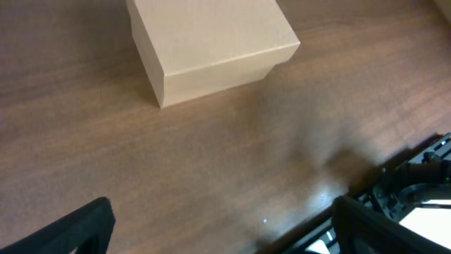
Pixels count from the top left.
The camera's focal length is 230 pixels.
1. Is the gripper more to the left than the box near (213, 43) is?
No.
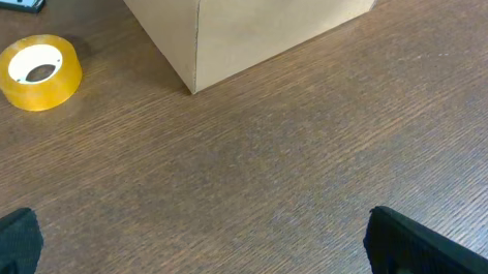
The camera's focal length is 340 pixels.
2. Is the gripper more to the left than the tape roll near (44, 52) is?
No.
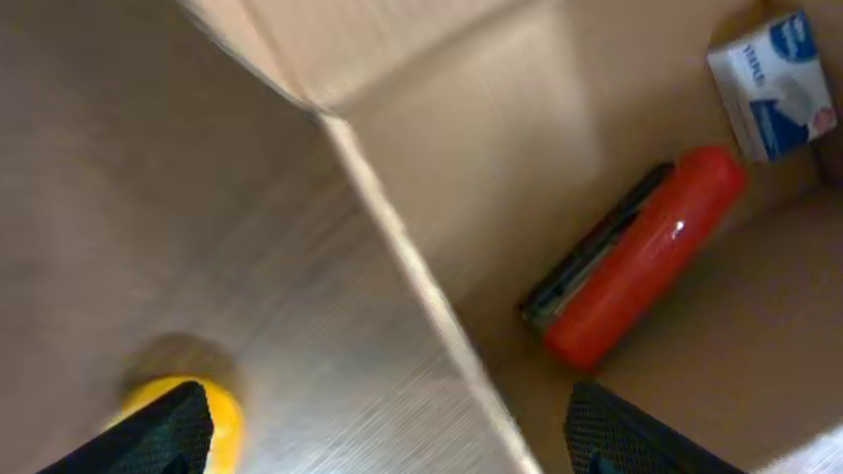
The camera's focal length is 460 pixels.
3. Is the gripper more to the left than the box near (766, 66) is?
Yes.
